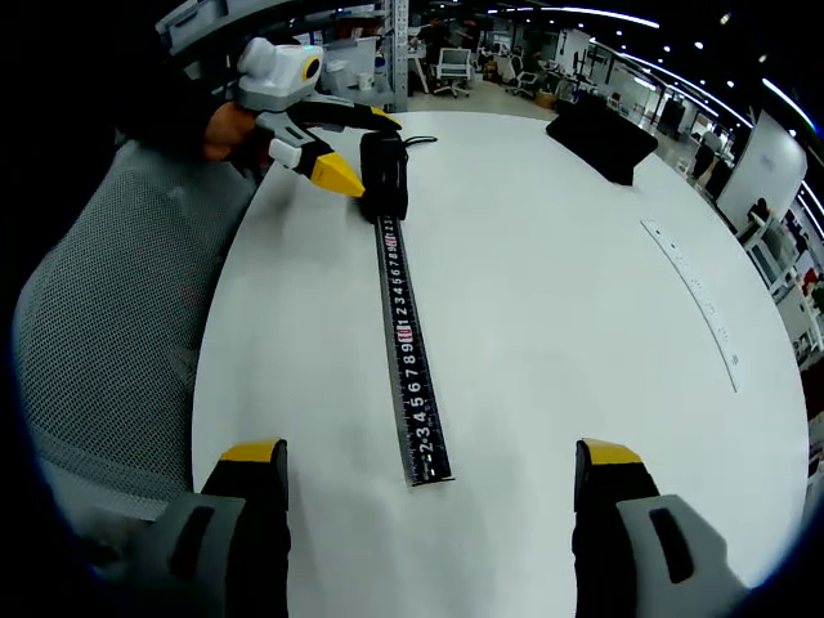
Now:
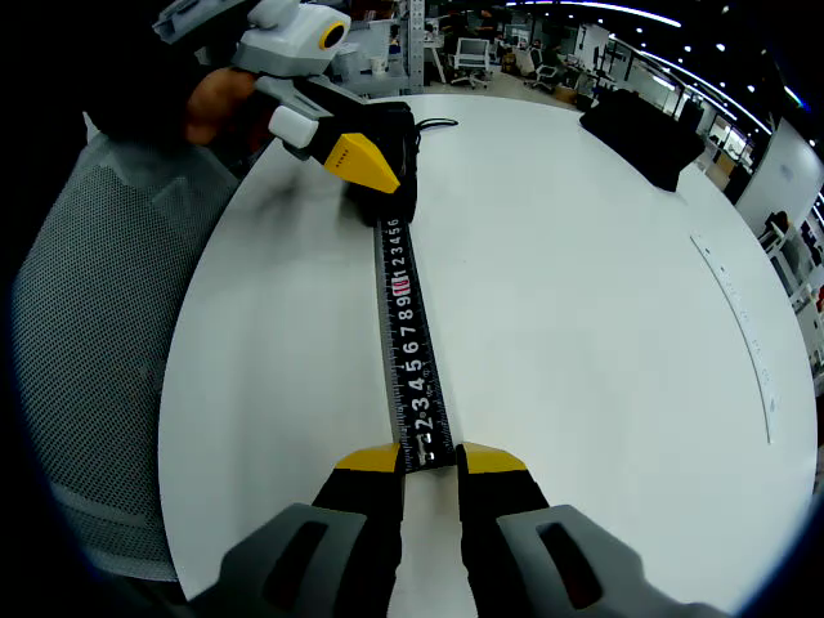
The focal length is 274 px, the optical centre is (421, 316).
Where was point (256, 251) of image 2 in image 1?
[282, 243]
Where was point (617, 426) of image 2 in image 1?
[567, 355]
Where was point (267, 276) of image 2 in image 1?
[293, 259]
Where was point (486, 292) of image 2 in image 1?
[458, 264]
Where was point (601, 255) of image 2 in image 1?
[551, 237]
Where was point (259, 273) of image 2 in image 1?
[286, 258]
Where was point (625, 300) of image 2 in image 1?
[570, 268]
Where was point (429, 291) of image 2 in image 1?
[418, 264]
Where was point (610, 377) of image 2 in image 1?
[558, 320]
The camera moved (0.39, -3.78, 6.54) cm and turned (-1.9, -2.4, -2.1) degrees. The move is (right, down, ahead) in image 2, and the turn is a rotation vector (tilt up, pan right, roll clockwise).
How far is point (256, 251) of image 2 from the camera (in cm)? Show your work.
Same point in image 1: (282, 243)
Lens distortion: too large to triangulate
Depth ≈ 19.7 cm
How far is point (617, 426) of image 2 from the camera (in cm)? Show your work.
Same point in image 1: (567, 355)
Lens distortion: too large to triangulate
Depth ≈ 12.4 cm
